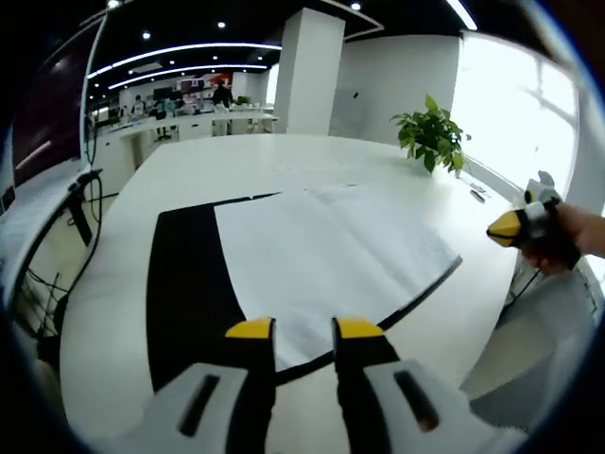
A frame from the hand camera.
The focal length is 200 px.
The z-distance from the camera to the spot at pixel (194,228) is 11.1 in.
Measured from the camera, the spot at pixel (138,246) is 8.9 in away.
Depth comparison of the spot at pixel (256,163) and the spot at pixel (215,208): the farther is the spot at pixel (256,163).
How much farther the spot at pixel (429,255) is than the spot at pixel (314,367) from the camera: 5.1 in.
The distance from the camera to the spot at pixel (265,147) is 29.1 in.
